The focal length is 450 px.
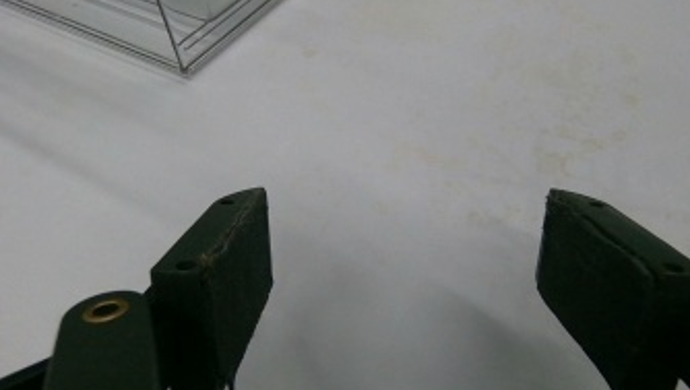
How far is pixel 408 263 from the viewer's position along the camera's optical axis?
0.134 meters

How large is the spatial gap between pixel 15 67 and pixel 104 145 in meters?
0.064

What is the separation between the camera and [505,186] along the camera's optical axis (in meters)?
0.151

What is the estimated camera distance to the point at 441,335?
12.1 cm

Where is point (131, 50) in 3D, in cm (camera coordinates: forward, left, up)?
(19.3, 8.9, 6.1)

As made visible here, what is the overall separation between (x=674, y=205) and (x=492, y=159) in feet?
0.207

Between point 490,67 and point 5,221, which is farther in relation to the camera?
point 490,67

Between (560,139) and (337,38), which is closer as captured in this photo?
(560,139)

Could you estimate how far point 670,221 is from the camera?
14.2 centimetres

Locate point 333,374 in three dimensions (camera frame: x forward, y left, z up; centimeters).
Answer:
(11.5, 0.3, -4.6)

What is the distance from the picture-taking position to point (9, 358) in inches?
4.65

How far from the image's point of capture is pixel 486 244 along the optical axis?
13.8cm

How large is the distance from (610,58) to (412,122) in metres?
0.101

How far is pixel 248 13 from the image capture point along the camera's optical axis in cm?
20.7

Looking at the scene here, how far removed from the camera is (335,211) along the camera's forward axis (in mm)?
145

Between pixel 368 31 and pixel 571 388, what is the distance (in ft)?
0.530

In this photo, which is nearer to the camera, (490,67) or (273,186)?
(273,186)
